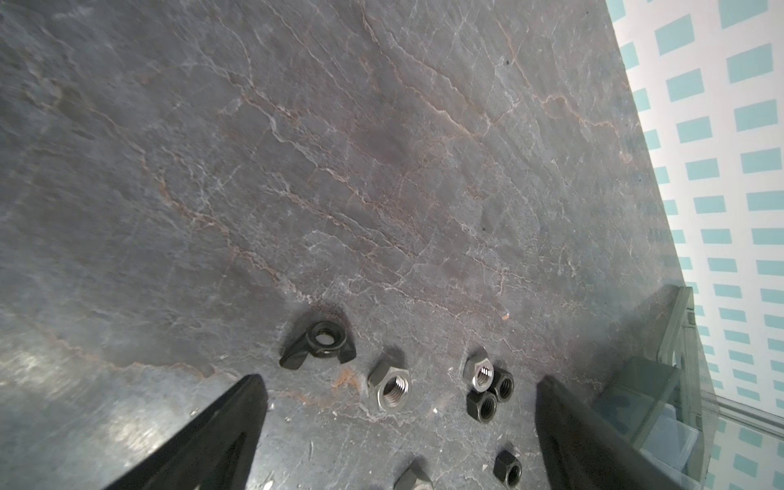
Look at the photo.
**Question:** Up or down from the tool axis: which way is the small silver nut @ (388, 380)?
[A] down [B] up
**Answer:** [A] down

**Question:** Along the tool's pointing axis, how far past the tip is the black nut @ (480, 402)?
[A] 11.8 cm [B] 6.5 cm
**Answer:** [B] 6.5 cm

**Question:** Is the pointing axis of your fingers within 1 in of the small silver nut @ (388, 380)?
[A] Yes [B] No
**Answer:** [B] No

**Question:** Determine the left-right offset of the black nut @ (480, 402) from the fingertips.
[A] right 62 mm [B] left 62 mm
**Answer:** [A] right 62 mm

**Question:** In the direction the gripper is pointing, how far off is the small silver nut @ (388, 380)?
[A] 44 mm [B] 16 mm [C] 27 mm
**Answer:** [A] 44 mm

